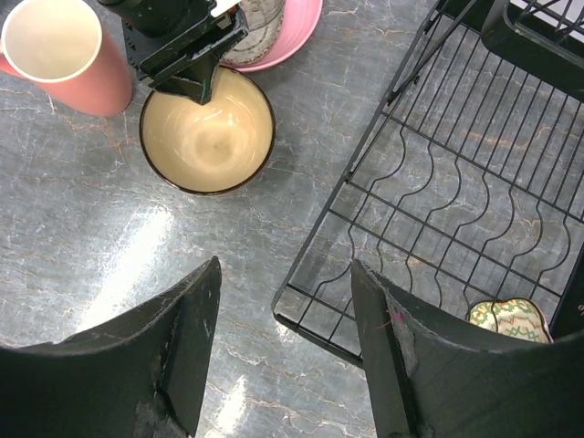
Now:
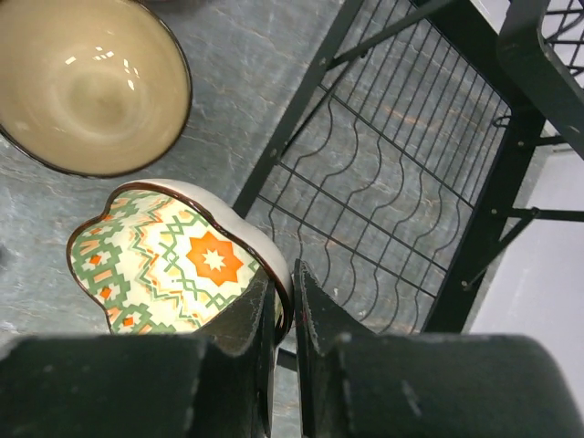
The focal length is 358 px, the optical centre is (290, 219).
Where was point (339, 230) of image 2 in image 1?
[422, 248]
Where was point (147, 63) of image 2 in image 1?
[246, 114]
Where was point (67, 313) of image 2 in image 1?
hidden
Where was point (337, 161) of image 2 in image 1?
[416, 184]
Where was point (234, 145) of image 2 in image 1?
[318, 174]
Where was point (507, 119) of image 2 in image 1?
out of view
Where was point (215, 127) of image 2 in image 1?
[301, 160]
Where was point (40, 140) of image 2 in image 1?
[173, 171]
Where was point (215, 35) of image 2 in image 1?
[301, 90]
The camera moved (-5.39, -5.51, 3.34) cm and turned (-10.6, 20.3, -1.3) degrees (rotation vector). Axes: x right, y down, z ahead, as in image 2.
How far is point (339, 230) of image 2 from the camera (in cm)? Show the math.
In image 1: (422, 248)
Lens distortion: small
With the camera's turn undone = (422, 248) rotated by (10.6, -20.3, 1.3) degrees = (290, 183)
Shift in x = 290 - 339 = -49 px
Pixels from centre = 290 - 290 = 0 px
Depth = (focal length · move right - pixels from centre · move ahead) / shift = (358 · (-5.39) - 0 · 3.34) / (-49) = (-1929.62 - 0) / (-49) = -1929.62 / (-49) = 39.4 cm
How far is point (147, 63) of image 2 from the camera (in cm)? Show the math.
In image 1: (246, 114)
Lens distortion: small
With the camera's turn undone = (246, 114) rotated by (10.6, -20.3, 1.3) degrees = (99, 15)
Shift in x = 99 - 147 = -48 px
Pixels from centre = 99 - 290 = -191 px
Depth = (focal length · move right - pixels from centre · move ahead) / shift = (358 · (-5.39) - (-191) · 3.34) / (-48) = (-1929.62 - (-637.94)) / (-48) = -1291.68 / (-48) = 26.9 cm
